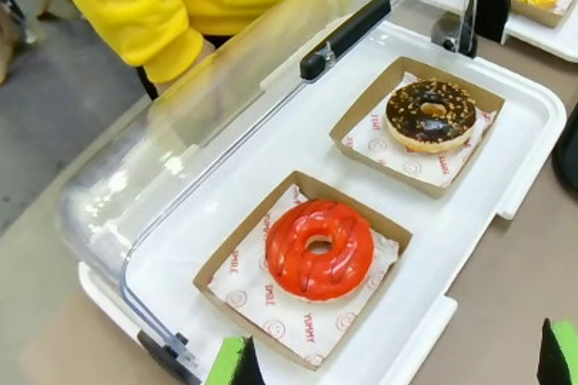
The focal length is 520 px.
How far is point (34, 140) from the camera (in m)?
1.803
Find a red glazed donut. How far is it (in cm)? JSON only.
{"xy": [317, 277], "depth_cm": 40.5}
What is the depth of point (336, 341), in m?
0.408
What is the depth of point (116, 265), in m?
0.262
